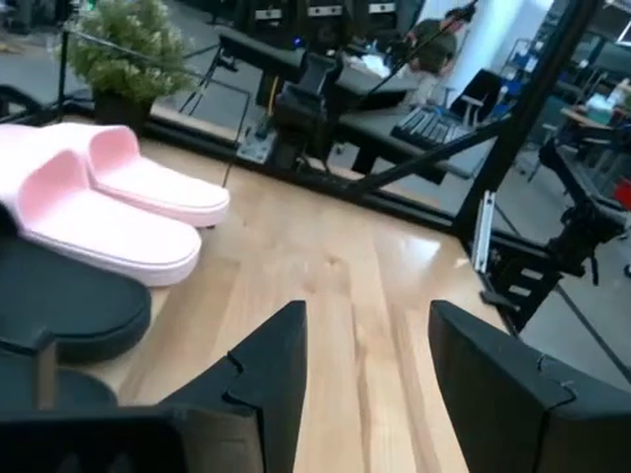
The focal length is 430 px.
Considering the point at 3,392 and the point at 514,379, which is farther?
the point at 3,392

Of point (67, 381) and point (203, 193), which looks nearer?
point (67, 381)

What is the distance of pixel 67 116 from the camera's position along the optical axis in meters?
0.674

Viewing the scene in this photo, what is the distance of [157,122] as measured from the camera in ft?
2.351

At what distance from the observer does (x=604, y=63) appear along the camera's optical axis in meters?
4.006

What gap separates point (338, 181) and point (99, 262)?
489 mm

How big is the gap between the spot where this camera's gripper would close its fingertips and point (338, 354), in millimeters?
329

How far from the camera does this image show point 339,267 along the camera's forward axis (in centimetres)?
56.1

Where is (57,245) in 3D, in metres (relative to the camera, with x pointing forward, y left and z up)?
(0.329, 0.197, -0.007)

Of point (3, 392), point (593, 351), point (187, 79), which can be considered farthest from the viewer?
point (593, 351)

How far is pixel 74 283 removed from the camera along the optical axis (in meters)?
0.293

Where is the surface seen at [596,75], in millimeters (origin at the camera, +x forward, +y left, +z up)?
(4052, -2747, 1577)

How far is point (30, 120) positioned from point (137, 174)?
298 millimetres

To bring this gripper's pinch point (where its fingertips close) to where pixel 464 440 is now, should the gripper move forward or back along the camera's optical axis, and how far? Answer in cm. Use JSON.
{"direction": "back", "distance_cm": 2.5}

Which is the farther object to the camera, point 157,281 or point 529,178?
point 529,178

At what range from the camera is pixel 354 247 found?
62.0 centimetres

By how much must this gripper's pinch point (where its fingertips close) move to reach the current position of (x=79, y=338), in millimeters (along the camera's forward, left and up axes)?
(149, 155, -41)

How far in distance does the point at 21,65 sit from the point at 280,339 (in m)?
3.988

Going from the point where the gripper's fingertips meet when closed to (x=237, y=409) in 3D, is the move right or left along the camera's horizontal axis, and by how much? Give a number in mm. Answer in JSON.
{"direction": "left", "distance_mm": 24}

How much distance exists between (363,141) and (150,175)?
57.9cm

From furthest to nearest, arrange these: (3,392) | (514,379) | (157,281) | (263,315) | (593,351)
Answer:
(593,351) > (263,315) > (157,281) > (3,392) > (514,379)

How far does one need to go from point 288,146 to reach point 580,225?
1.791 ft

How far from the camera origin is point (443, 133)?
100.8 cm

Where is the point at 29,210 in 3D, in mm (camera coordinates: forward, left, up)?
(335, 222, 20)

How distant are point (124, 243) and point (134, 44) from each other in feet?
1.178

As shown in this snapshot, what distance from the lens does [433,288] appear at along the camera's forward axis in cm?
59.3

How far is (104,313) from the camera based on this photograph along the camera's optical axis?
10.91 inches
